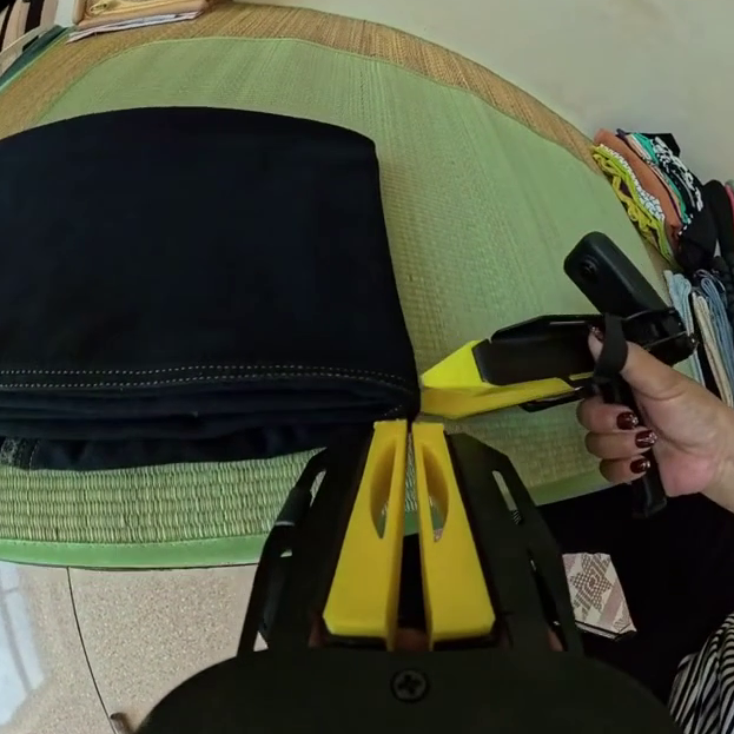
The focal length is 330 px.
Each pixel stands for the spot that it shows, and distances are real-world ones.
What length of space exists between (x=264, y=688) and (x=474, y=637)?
43 mm

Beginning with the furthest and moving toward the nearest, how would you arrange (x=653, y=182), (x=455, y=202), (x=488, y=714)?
(x=653, y=182) → (x=455, y=202) → (x=488, y=714)

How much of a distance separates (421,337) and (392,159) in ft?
0.946

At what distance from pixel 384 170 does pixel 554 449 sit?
15.89 inches

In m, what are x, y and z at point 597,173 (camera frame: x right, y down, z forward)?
(0.702, -0.674, 0.827)

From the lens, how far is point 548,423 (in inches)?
12.58

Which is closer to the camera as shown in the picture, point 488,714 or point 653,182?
point 488,714

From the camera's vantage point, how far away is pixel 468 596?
0.186ft

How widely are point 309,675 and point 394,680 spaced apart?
15 mm

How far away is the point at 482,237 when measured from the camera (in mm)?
416

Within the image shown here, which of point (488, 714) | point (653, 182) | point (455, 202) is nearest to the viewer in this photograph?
point (488, 714)

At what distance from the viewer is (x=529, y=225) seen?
0.481 m

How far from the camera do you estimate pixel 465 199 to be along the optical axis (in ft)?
1.449

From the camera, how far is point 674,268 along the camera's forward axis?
0.816m

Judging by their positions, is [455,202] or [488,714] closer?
[488,714]

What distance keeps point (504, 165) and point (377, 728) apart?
722 millimetres

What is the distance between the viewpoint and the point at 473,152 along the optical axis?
1.693 feet

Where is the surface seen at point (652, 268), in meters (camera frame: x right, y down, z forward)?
(0.791, -0.334, 0.717)

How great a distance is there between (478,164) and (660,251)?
32.76 inches

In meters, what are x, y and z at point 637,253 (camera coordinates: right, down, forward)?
(0.712, -0.352, 0.696)

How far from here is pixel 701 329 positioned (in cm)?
62.2

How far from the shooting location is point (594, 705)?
1.02 inches

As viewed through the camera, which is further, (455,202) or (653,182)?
(653,182)
